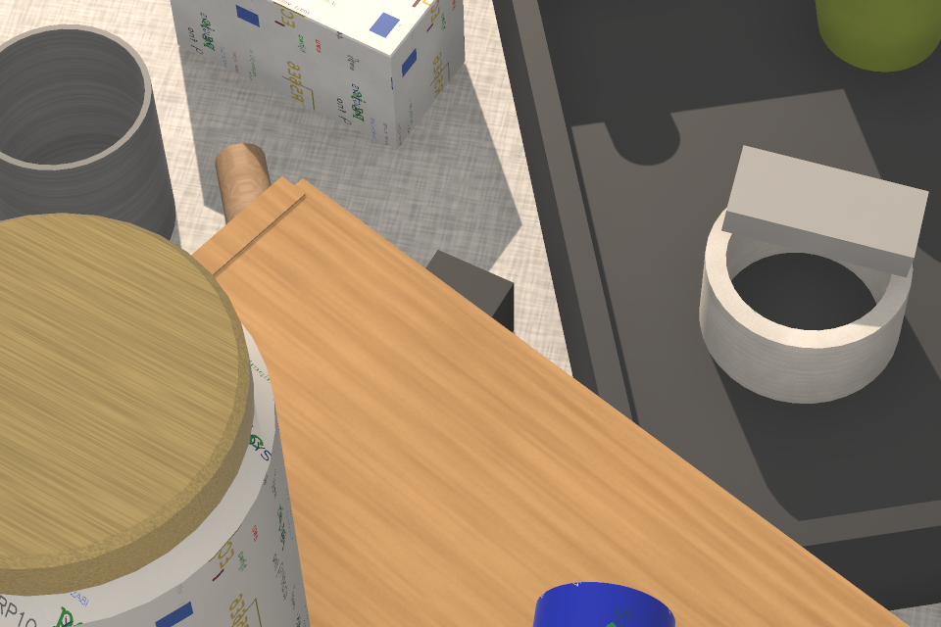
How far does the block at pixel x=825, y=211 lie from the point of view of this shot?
115.5 cm

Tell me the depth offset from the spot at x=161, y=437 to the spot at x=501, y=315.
69.0 cm

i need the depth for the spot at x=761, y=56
129.6 cm

